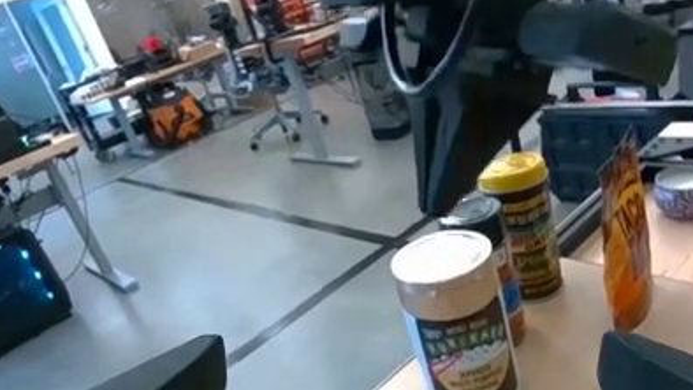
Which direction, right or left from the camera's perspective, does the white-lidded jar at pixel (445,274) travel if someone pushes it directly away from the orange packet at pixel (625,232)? Left
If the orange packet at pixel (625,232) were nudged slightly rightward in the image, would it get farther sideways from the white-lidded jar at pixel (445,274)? Yes
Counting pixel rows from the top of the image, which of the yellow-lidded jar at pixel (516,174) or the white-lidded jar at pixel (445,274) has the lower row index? The yellow-lidded jar
